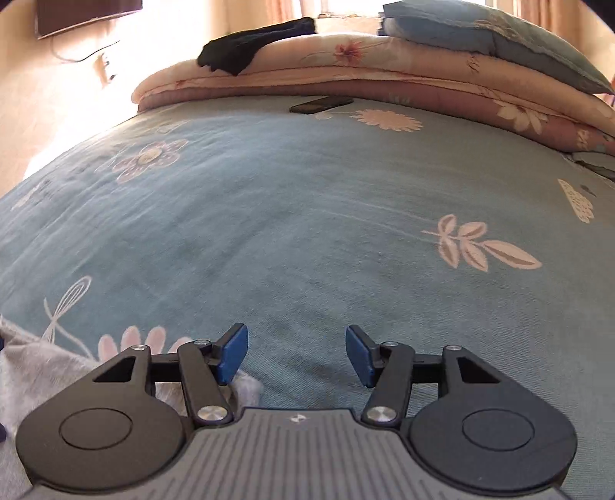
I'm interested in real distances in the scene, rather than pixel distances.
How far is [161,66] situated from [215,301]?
2017 mm

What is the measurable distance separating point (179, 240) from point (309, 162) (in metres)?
0.20

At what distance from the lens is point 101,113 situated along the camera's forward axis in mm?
1226

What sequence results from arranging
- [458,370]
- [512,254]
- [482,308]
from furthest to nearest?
1. [512,254]
2. [482,308]
3. [458,370]

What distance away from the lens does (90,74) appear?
1.04m

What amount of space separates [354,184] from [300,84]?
0.57 metres

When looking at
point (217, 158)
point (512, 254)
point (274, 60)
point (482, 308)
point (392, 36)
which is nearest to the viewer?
point (482, 308)

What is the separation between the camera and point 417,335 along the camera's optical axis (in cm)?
17.3

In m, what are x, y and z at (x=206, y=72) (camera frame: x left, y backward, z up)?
(0.312, -0.773, 0.648)

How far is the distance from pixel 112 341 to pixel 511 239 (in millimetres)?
369

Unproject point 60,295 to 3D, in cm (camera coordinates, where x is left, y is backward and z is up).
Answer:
(24.2, -21.7, -3.1)

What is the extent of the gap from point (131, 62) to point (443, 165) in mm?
1896

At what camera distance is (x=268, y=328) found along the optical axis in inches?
7.48

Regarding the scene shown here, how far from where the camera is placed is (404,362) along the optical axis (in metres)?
0.09

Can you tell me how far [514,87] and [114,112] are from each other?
191.7 centimetres

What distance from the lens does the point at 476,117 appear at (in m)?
0.54

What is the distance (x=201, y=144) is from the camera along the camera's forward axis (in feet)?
1.52

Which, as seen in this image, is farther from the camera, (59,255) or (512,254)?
(59,255)

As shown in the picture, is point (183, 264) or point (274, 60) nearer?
point (183, 264)

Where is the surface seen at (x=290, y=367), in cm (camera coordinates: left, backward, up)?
(0.5, -16.8, -6.2)

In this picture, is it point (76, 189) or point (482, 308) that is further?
point (76, 189)

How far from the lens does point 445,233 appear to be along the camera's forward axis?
24.3 cm

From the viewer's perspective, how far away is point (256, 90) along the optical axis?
30.05 inches
